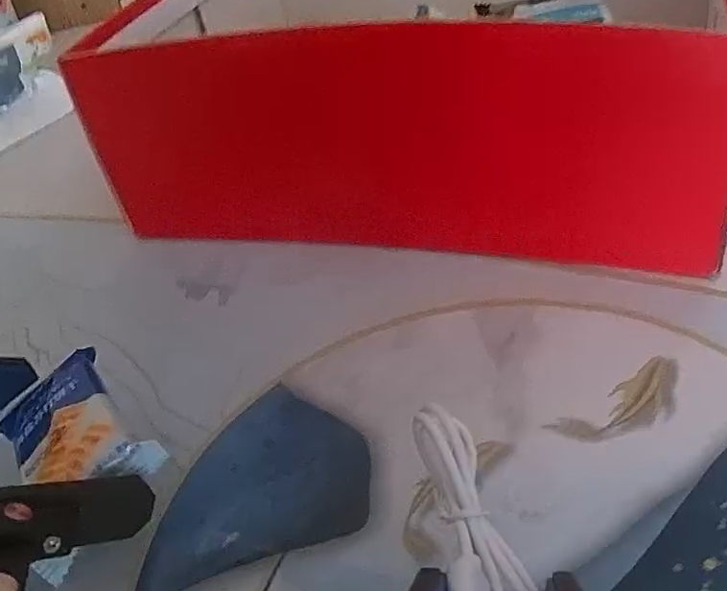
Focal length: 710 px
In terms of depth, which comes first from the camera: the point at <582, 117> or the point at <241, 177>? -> The point at <582, 117>
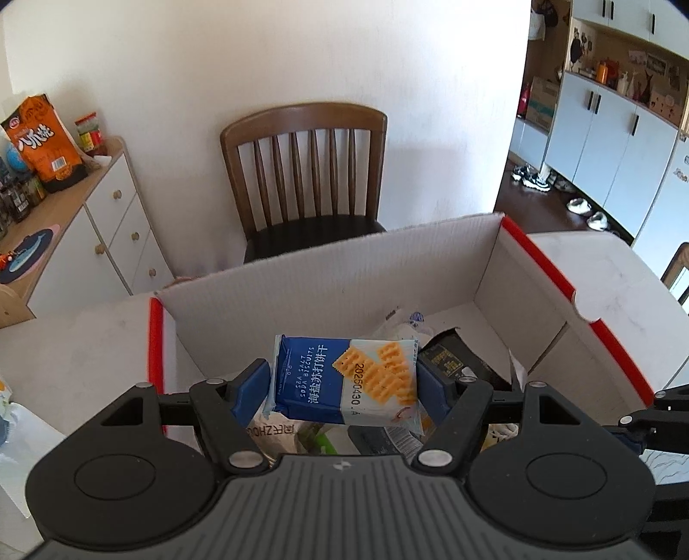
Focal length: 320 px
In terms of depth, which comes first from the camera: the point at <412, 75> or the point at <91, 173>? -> The point at <91, 173>
